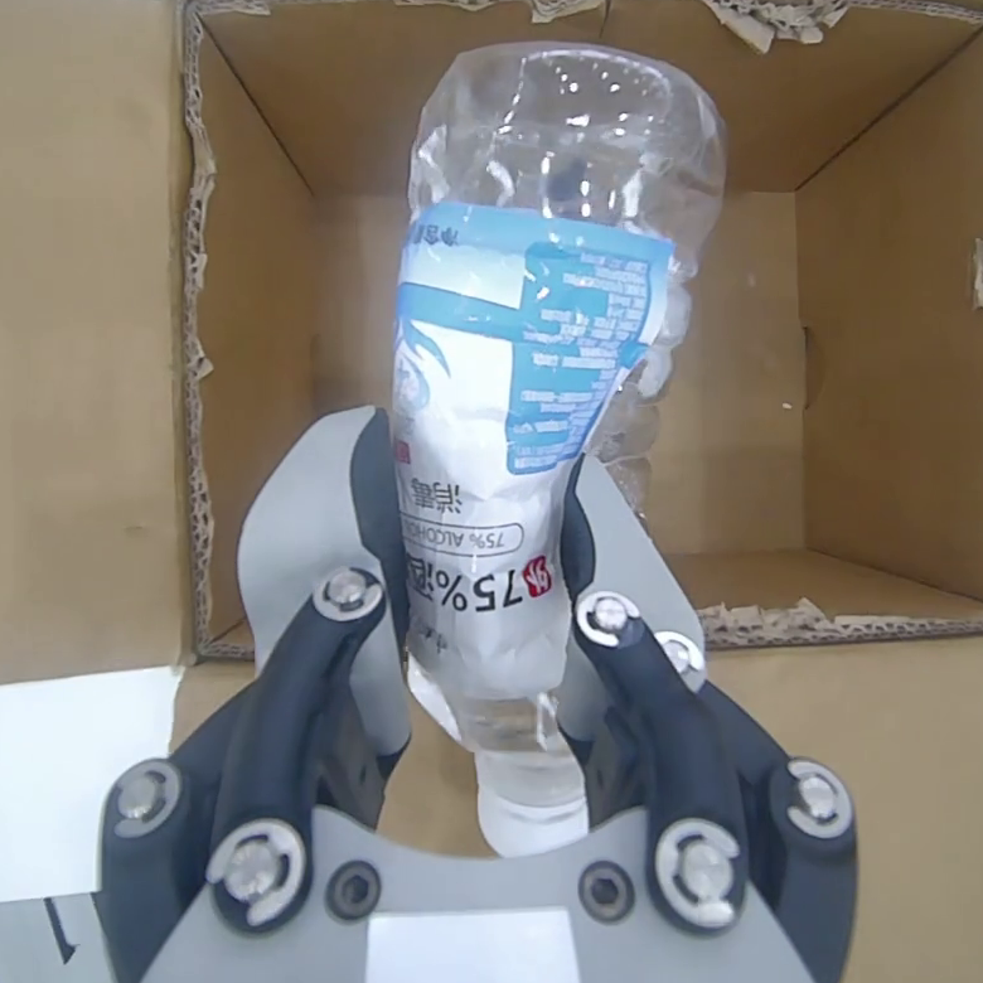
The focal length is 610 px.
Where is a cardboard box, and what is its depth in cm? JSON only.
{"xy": [63, 256], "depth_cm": 18.5}
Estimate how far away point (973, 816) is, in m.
0.187
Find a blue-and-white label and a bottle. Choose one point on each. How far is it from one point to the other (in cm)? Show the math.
Blue-and-white label: at (572, 298), depth ≈ 8.9 cm
Bottle: at (505, 246), depth ≈ 8.4 cm
Difference across the image ≈ 1.1 cm
Depth difference = 8.9 - 8.4 = 0.5 cm
Straight-line distance = √(difference across the image² + depth difference²) = √(1.1² + 0.5²) = 1.2 cm
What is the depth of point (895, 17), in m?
0.208
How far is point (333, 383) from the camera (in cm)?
35.3
